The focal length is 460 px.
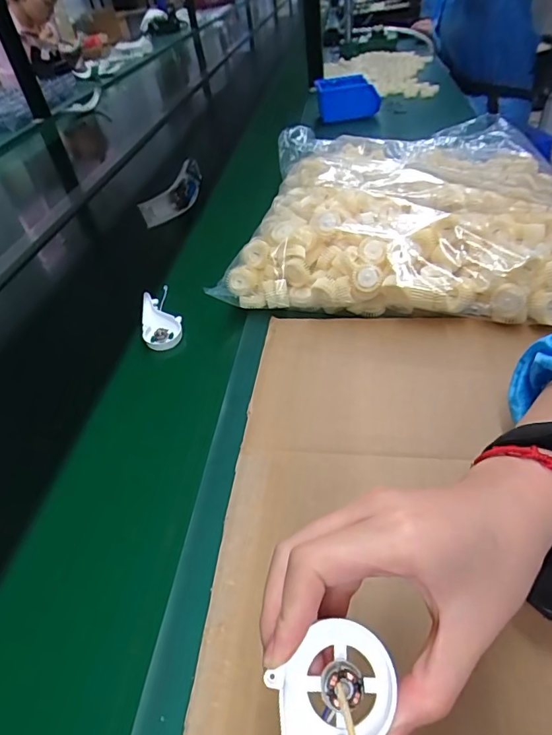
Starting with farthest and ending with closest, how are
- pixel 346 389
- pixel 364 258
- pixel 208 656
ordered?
pixel 364 258 → pixel 346 389 → pixel 208 656

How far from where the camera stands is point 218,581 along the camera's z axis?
1.015ft

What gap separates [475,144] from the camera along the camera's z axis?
0.737 m

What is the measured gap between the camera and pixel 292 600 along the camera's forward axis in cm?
17.8

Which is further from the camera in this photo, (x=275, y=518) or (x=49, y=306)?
(x=49, y=306)

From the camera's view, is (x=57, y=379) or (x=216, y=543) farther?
(x=57, y=379)

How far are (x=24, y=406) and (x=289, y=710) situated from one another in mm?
1218

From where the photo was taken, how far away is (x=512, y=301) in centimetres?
44.7

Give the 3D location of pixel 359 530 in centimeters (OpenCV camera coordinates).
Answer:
(3.4, 6.7, 18.8)

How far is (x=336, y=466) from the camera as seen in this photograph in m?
0.372

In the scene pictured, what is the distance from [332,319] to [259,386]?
0.127 meters

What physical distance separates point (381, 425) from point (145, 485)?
0.366 m

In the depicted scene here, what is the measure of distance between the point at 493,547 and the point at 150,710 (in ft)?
0.719

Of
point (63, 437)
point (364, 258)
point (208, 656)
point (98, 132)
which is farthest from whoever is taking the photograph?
point (98, 132)

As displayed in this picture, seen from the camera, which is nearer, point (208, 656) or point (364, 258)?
point (208, 656)

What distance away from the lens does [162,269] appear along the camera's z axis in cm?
117.7

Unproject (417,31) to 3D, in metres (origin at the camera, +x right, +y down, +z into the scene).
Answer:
(0.420, -0.995, 1.353)

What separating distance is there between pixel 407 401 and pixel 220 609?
0.229 meters

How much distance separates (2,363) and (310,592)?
1257mm

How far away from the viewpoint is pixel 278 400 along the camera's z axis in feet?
1.398

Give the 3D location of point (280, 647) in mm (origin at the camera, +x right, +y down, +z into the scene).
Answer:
(2, 108, 176)

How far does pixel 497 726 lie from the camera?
0.239 meters

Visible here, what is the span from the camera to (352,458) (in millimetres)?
374
